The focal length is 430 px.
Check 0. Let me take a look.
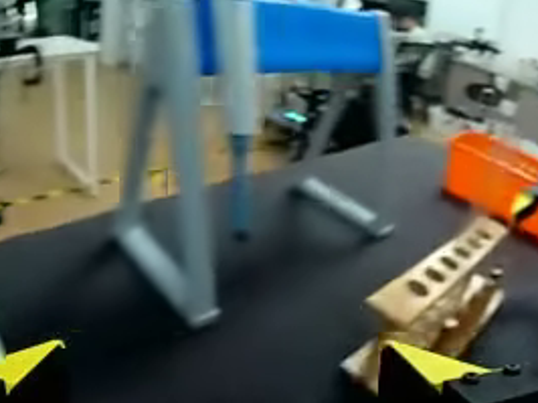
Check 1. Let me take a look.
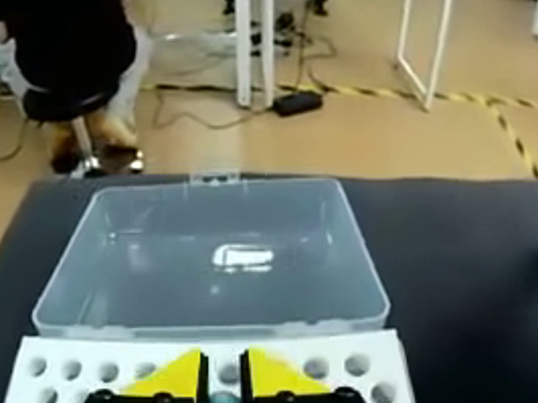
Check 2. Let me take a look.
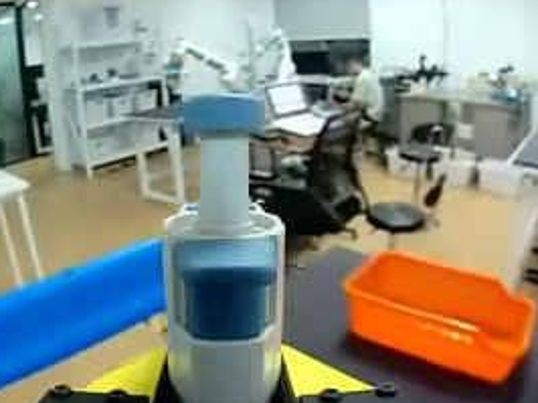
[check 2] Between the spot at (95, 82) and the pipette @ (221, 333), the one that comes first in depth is the pipette @ (221, 333).
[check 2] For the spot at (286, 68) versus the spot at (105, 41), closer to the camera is the spot at (286, 68).
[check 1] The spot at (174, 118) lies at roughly 1.7 metres from the camera.
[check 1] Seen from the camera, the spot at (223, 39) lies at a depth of 2.2 metres.
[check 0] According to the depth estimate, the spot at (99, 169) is 2.3 metres from the camera.
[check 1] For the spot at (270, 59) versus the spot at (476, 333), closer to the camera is the spot at (476, 333).
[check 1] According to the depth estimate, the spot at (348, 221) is 0.2 metres from the camera.
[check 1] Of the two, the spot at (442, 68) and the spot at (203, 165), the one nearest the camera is the spot at (203, 165).
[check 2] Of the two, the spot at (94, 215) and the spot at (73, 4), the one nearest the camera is the spot at (94, 215).
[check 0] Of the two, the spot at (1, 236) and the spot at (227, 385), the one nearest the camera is the spot at (227, 385).
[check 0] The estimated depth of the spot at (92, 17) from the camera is 5.1 metres.
